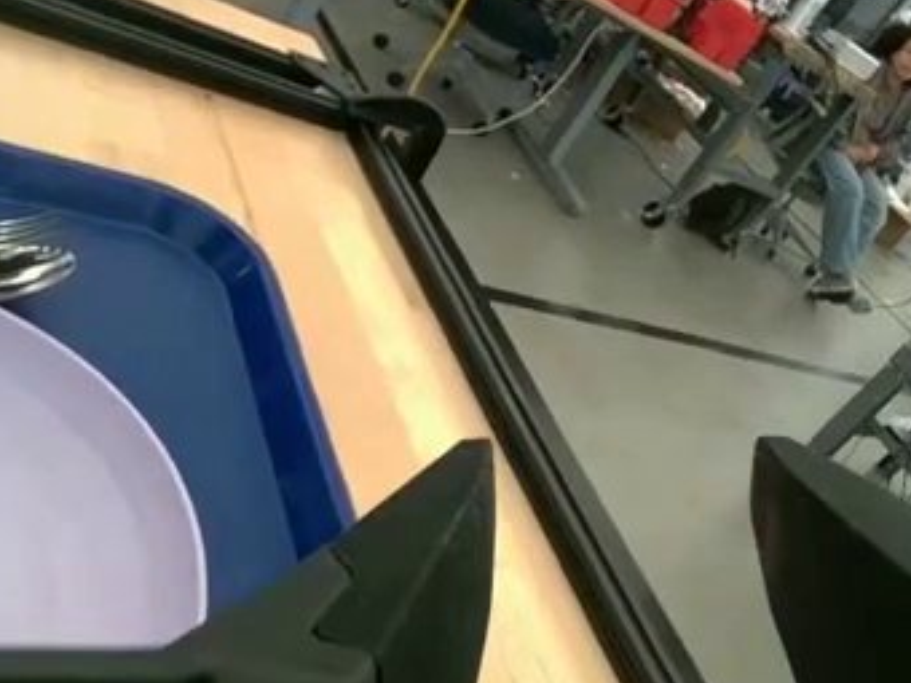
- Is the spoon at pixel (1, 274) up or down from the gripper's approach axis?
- Down
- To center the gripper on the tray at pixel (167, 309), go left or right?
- Left
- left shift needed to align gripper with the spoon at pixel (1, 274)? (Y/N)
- Y
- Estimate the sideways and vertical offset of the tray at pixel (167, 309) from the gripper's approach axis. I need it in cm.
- Left by 19.8 cm, then down by 9.0 cm
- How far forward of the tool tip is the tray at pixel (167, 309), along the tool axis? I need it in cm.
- 31.2 cm
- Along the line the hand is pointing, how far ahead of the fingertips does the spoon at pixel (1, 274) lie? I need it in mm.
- 262 mm
